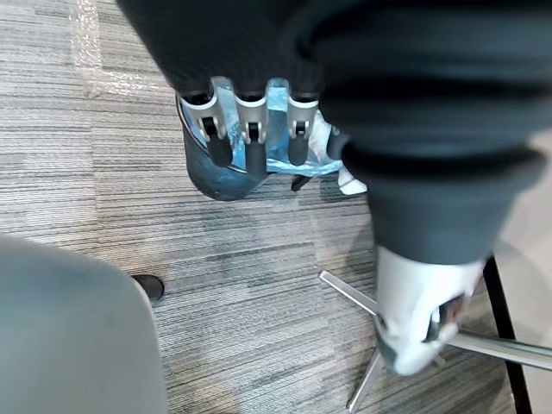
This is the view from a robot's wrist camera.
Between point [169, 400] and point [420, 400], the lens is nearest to point [169, 400].
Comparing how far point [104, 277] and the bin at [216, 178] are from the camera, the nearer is point [104, 277].
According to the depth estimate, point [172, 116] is 60.0 centimeters from the camera.
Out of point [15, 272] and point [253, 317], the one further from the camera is point [253, 317].
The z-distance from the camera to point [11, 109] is 48.8 centimeters.
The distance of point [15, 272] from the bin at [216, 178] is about 38.9 centimeters.
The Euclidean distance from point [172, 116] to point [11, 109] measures 28.7 centimeters.
